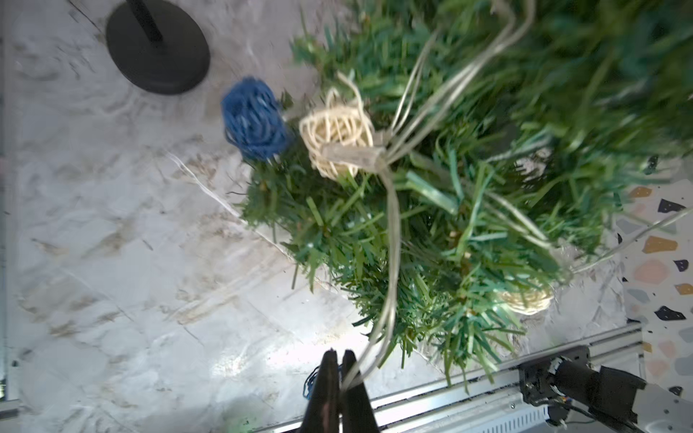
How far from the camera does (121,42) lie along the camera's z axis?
0.997 ft

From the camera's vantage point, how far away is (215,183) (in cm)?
34.1

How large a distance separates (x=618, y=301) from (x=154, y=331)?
3.162 feet

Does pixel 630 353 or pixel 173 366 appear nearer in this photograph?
pixel 173 366

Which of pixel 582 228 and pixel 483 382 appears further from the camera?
pixel 483 382

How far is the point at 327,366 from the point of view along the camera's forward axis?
0.262ft

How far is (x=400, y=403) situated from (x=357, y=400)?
0.42 metres

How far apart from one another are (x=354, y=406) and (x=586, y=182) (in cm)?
12.3

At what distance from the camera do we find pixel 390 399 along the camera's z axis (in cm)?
40.1

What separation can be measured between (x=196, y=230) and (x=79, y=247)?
12.7 cm

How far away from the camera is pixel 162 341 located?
31.3 cm

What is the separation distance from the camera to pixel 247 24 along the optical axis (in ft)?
1.20

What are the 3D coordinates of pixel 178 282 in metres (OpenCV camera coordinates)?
(-0.217, 0.071, 0.322)

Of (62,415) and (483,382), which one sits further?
(483,382)

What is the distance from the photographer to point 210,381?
32.6cm

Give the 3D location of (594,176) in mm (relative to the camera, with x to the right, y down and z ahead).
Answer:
(103, -19, 99)

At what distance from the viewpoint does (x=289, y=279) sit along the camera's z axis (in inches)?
14.34
